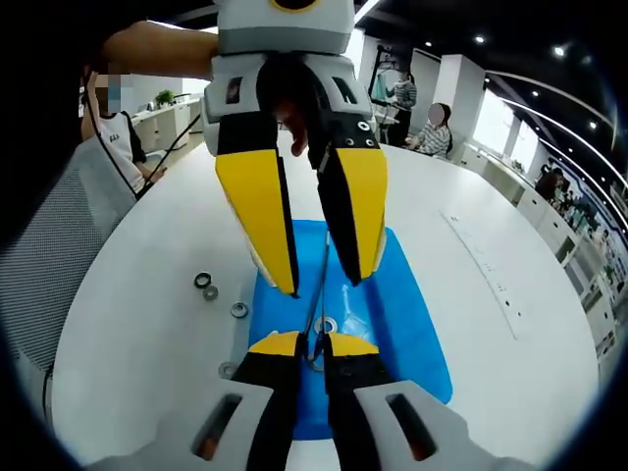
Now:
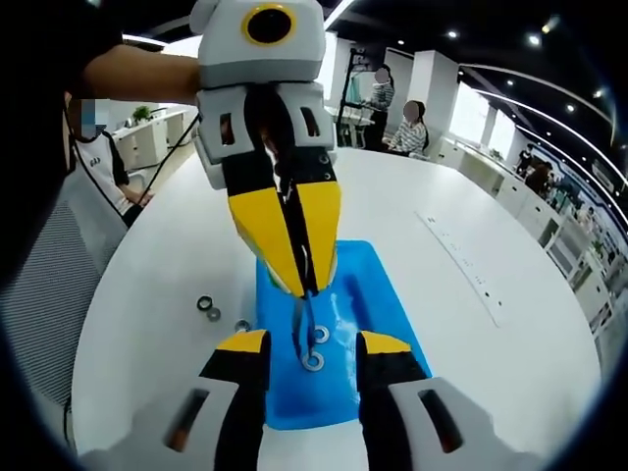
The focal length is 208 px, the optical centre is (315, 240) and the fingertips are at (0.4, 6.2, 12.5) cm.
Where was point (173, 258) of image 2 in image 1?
[178, 232]
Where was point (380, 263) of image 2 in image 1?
[403, 254]
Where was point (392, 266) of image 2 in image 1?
[416, 260]
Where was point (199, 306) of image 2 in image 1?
[196, 283]
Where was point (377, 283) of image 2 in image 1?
[397, 275]
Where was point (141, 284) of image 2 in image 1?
[142, 256]
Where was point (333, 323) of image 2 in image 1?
[342, 316]
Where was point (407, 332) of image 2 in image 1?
[427, 330]
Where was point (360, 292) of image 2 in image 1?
[376, 284]
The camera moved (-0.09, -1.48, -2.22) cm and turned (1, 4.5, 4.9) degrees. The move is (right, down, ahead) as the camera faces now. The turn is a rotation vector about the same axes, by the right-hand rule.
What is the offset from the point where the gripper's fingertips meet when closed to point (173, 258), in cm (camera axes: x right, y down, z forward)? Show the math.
Same point in image 1: (178, 232)
Lens distortion: too large to triangulate
Depth by eye ≈ 23.7 cm
Right of the camera ≈ -19.5 cm
Down from the camera ≈ 2.6 cm
Offset = (right, down, depth) - fingertips = (-19.5, 2.6, 23.7) - (0.4, 6.2, 12.5) = (-19.9, -3.6, 11.2) cm
If I closed now, would that point be between the fingertips? no
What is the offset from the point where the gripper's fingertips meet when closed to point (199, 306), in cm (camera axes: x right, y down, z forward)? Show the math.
Same point in image 1: (196, 283)
Lens distortion: too large to triangulate
Depth by eye ≈ 19.2 cm
Right of the camera ≈ -12.5 cm
Down from the camera ≈ 7.2 cm
Offset = (right, down, depth) - fingertips = (-12.5, 7.2, 19.2) - (0.4, 6.2, 12.5) = (-12.9, 1.0, 6.7) cm
If I closed now, would that point be between the fingertips? no
